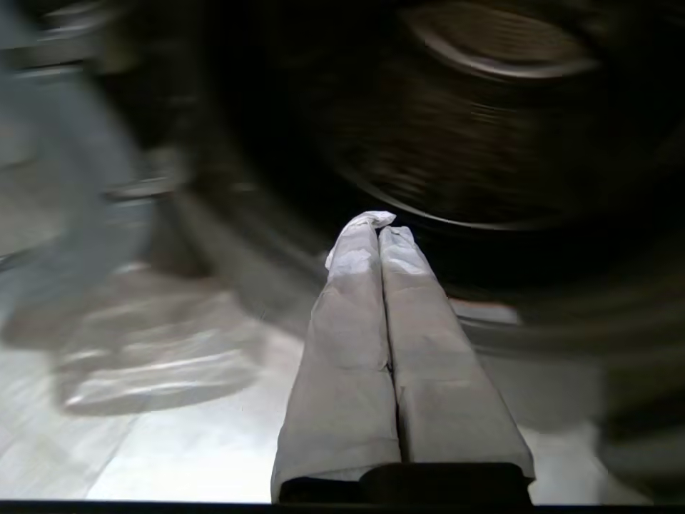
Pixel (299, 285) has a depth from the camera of 64 centimeters.
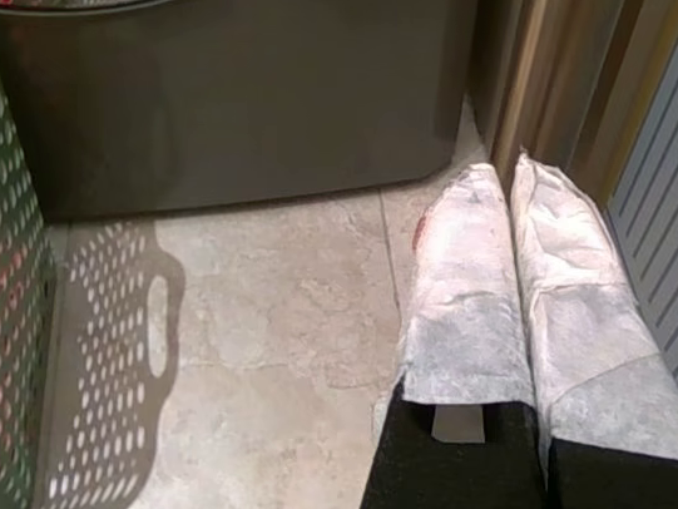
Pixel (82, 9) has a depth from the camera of 66 centimeters.
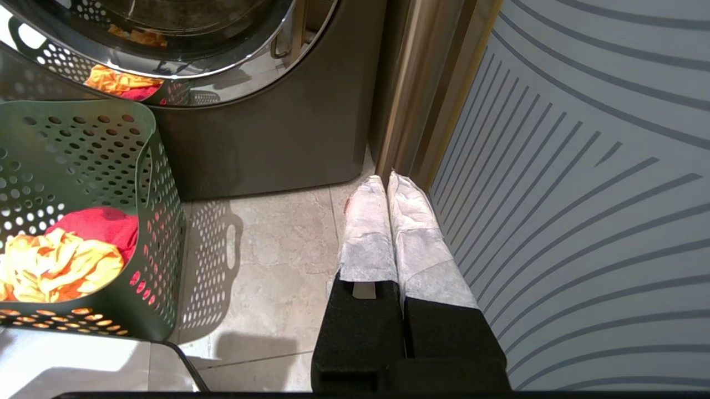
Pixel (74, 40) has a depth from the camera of 52 centimeters.
